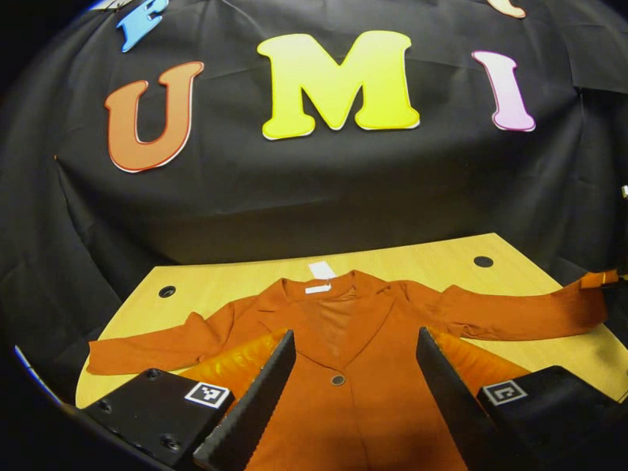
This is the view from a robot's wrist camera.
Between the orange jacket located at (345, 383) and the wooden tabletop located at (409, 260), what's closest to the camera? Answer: The orange jacket
